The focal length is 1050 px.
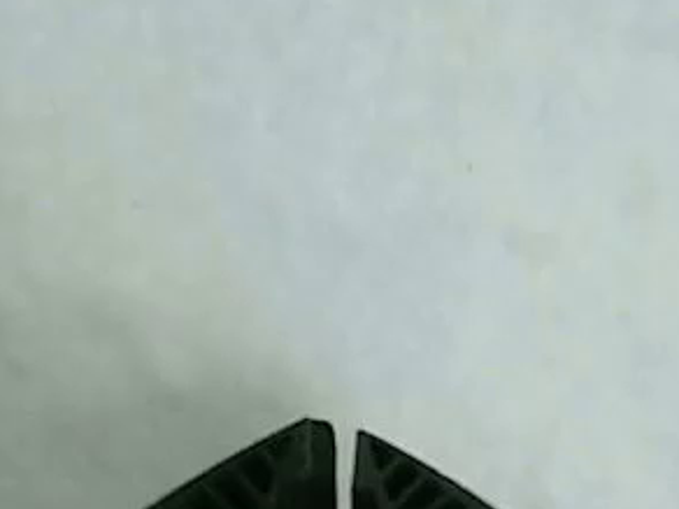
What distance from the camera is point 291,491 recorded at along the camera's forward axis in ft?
0.379

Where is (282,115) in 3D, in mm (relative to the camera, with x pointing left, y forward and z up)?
(8, 143, 19)

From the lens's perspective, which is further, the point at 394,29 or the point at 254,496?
the point at 394,29

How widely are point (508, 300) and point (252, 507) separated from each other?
0.152 feet

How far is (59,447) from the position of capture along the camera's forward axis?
138mm

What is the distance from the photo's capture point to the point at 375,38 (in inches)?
5.69

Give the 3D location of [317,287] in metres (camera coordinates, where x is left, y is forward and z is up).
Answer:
(0.003, 0.140, -0.004)

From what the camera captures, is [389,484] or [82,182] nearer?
[389,484]

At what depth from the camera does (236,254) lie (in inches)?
5.55

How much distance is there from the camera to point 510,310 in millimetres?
139

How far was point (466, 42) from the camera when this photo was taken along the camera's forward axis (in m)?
0.144

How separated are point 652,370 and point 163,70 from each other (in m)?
0.077

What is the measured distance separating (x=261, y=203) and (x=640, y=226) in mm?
51

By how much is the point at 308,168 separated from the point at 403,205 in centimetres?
1.4

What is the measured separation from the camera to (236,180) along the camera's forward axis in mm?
142

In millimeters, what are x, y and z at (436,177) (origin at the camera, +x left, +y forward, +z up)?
(-13, 142, 10)

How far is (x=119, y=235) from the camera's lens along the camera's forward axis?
0.141 metres

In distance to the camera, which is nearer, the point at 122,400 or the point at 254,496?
the point at 254,496

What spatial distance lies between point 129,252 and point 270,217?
19mm

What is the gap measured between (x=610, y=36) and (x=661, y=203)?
0.024m

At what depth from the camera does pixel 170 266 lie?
141 mm
